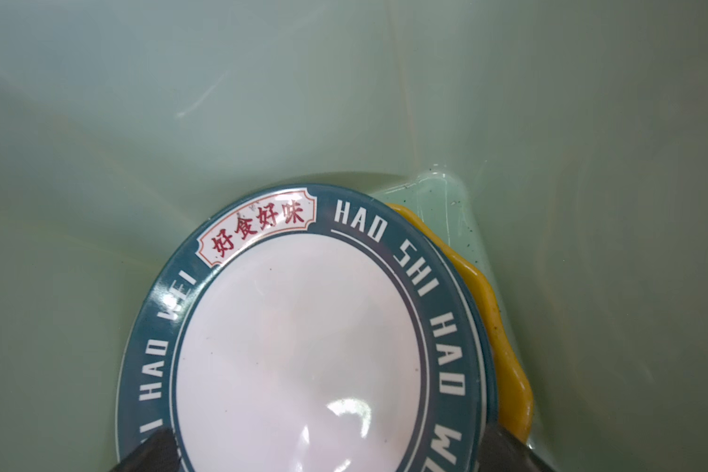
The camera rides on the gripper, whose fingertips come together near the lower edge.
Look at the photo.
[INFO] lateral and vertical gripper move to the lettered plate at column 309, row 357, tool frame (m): left by 0.008; down by 0.023
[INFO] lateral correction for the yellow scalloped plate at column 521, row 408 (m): right by 0.075
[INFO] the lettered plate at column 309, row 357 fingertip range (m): 0.066
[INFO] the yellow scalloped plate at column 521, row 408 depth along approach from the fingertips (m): 0.022
